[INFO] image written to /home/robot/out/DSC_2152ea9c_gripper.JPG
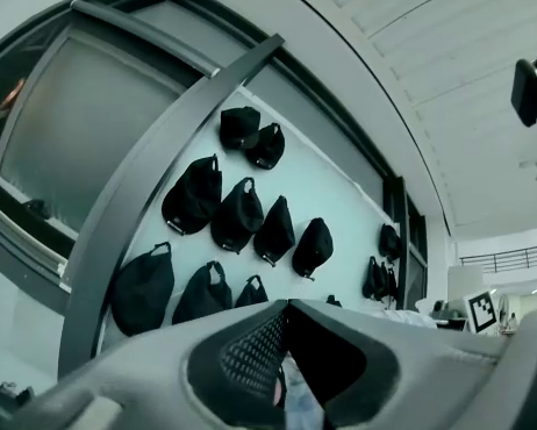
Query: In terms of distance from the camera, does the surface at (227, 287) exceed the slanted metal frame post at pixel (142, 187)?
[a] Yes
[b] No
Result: a
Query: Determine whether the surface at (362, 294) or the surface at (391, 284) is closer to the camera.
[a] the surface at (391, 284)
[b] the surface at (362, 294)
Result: b
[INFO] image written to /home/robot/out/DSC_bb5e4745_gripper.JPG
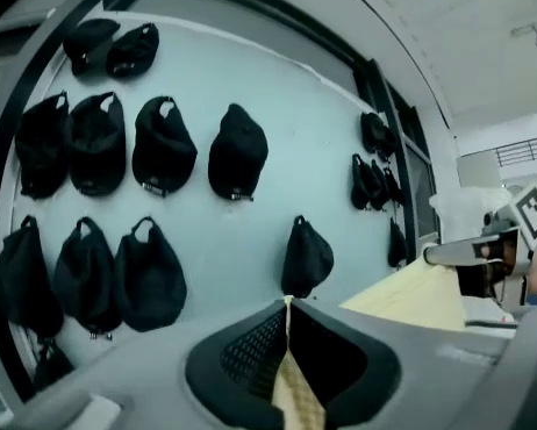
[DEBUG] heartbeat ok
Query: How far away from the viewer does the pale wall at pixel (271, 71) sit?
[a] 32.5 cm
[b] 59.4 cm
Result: b
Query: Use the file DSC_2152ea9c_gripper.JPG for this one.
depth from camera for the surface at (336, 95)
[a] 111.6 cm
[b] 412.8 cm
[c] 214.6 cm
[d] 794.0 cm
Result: a
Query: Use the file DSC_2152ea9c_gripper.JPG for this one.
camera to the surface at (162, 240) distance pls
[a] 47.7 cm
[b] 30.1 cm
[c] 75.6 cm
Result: a
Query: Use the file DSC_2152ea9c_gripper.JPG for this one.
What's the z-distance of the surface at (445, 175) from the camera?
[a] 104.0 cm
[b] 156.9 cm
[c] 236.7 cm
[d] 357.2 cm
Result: b
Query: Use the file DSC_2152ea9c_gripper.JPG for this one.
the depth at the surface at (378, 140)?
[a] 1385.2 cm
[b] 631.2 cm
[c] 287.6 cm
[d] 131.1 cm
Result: d
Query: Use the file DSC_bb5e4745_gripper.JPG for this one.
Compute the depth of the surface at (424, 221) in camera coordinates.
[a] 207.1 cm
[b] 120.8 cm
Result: b
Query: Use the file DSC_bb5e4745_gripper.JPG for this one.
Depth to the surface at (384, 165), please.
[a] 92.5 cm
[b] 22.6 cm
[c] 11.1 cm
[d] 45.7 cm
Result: a
